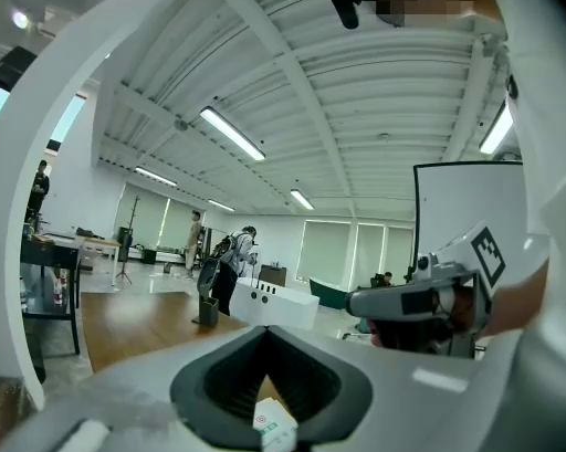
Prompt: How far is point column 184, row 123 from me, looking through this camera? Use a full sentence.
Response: The z-distance from the camera to point column 184, row 123 is 1834 mm.

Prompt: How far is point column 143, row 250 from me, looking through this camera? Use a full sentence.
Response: The z-distance from the camera to point column 143, row 250 is 3944 mm.

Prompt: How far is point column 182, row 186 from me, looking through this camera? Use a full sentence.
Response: The z-distance from the camera to point column 182, row 186 is 4489 mm.

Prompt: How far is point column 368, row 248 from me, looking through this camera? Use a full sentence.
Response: The z-distance from the camera to point column 368, row 248 is 4401 mm.

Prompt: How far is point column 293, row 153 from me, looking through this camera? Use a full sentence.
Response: The z-distance from the camera to point column 293, row 153 is 2811 mm.

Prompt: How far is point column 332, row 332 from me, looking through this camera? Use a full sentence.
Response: The z-distance from the camera to point column 332, row 332 is 2597 mm.

